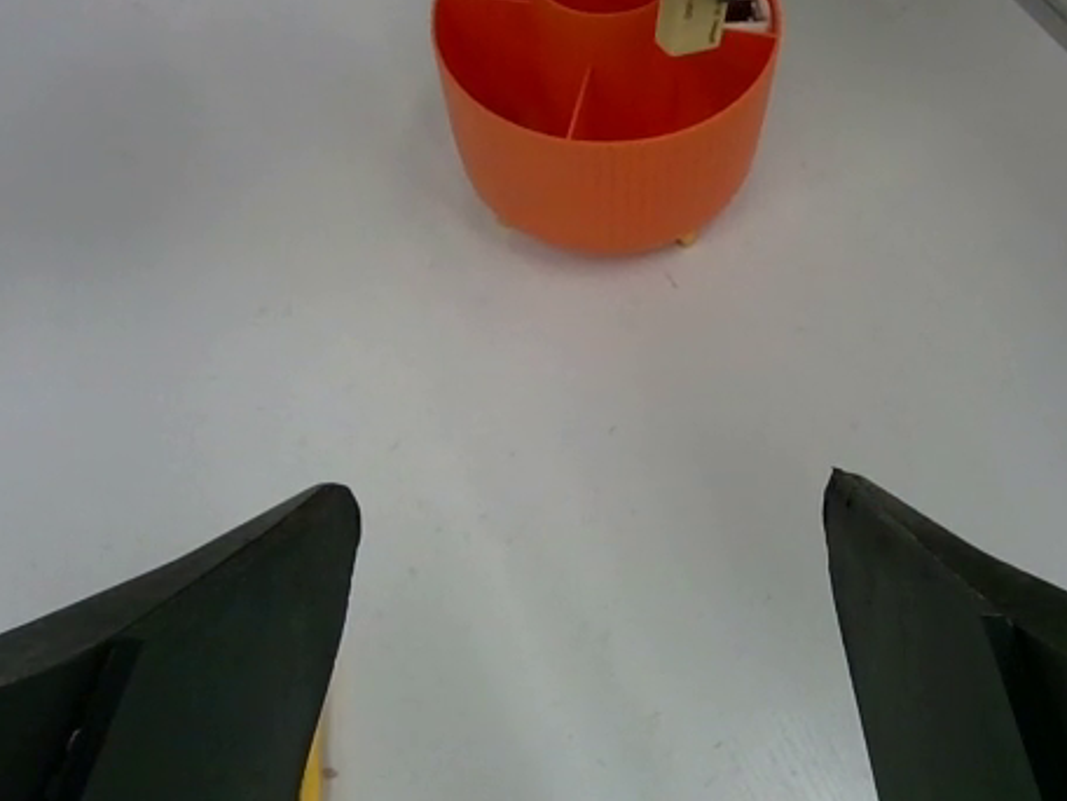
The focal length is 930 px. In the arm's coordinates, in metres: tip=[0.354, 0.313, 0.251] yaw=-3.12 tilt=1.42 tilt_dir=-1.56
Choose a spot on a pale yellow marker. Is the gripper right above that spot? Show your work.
Pale yellow marker: pixel (693, 17)
Where the gripper would land: (590, 749)
Error right in the picture ≈ 0.035 m
Error up in the picture ≈ 0.220 m
Picture right, in the arm's axes = (cos(yaw), sin(yaw)) = (cos(-3.12), sin(-3.12)) = (-1.000, -0.022)
Picture up, in the arm's axes = (-sin(yaw), cos(yaw)) = (0.022, -1.000)
Move = error right · picture right + error up · picture up = 0.035 · (-1.000, -0.022) + 0.220 · (0.022, -1.000) = (-0.030, -0.221) m
Goal = tip + move = (0.354, 0.313) + (-0.030, -0.221) = (0.324, 0.092) m
Length of the move = √((-0.030)² + (-0.221)²) = 0.223 m
Lined up (within 0.02 m)? 0.223 ≥ 0.02, so no
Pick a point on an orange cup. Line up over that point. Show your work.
Orange cup: pixel (656, 158)
Where the gripper would land: (590, 749)
Error right in the picture ≈ 0.024 m
Error up in the picture ≈ 0.204 m
Picture right, in the arm's axes = (cos(yaw), sin(yaw)) = (cos(-3.12), sin(-3.12)) = (-1.000, -0.022)
Picture up, in the arm's axes = (-sin(yaw), cos(yaw)) = (0.022, -1.000)
Move = error right · picture right + error up · picture up = 0.024 · (-1.000, -0.022) + 0.204 · (0.022, -1.000) = (-0.020, -0.205) m
Goal = tip + move = (0.354, 0.313) + (-0.020, -0.205) = (0.334, 0.108) m
Length of the move = √((-0.020)² + (-0.205)²) = 0.206 m
Lined up already (within 0.02 m)? 0.206 ≥ 0.02, so no
